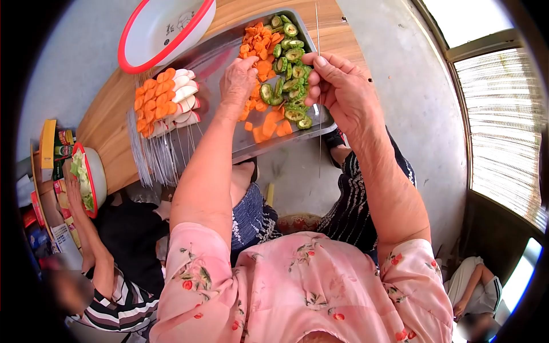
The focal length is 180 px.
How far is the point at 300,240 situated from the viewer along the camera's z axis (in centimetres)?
31.7

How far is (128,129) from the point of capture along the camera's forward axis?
425 millimetres

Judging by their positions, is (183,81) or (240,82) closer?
(240,82)

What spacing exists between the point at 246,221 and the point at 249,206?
0.03m

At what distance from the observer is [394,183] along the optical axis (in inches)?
7.76

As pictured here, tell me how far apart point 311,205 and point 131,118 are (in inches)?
32.07

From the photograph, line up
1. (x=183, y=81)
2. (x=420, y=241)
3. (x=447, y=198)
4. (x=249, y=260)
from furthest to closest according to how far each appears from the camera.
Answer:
(x=447, y=198)
(x=183, y=81)
(x=249, y=260)
(x=420, y=241)

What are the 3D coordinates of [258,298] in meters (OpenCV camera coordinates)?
(-0.033, 0.159, 0.170)

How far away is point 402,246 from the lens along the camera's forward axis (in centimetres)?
19.9

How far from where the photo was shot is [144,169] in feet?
1.49

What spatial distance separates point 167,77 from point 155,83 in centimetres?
3.5

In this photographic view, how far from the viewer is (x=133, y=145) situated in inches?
17.15

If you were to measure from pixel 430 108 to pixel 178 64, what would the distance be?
3.434ft

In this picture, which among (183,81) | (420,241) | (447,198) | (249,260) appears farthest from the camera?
(447,198)

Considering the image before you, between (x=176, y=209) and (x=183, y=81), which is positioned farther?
(x=183, y=81)

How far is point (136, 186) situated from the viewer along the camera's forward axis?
78.2cm

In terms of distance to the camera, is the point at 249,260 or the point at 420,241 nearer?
the point at 420,241

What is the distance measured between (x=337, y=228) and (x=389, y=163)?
0.728 ft

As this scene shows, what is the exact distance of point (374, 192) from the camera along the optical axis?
0.717 ft

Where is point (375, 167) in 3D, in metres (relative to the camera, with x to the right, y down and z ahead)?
(0.114, -0.001, 0.202)

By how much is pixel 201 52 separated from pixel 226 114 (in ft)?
0.84

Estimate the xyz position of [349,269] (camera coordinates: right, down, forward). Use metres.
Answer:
(0.099, 0.155, 0.224)

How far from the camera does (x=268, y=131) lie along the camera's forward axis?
39.4 cm
